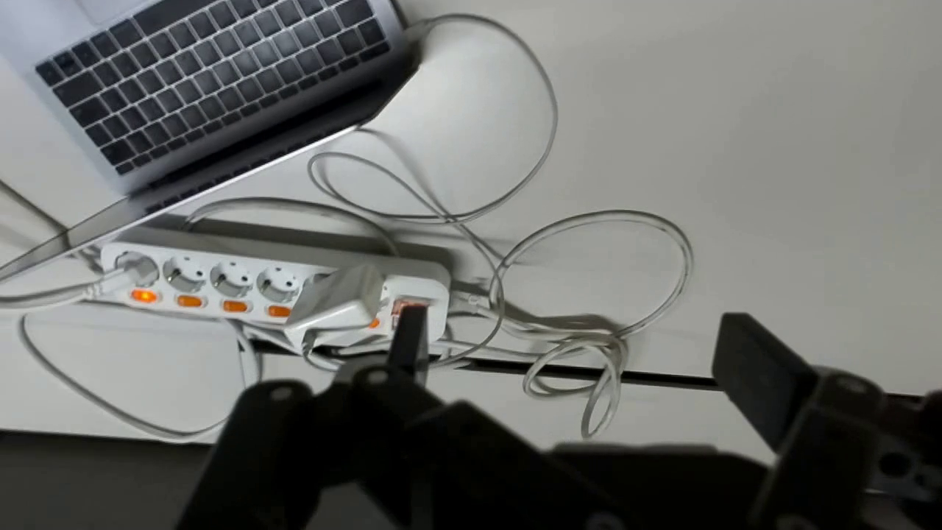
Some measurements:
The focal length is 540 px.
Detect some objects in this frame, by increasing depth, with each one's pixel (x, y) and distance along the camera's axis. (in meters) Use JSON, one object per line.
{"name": "white power adapter", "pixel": [333, 309], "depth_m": 0.427}
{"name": "silver laptop", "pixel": [173, 102], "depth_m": 0.457}
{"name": "white cable", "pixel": [111, 281], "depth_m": 0.478}
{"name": "white cable", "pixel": [206, 211], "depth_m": 0.515}
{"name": "white power strip", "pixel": [202, 275], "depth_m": 0.517}
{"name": "white cable", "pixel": [604, 395], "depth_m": 0.646}
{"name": "white cable", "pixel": [165, 434], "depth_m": 0.670}

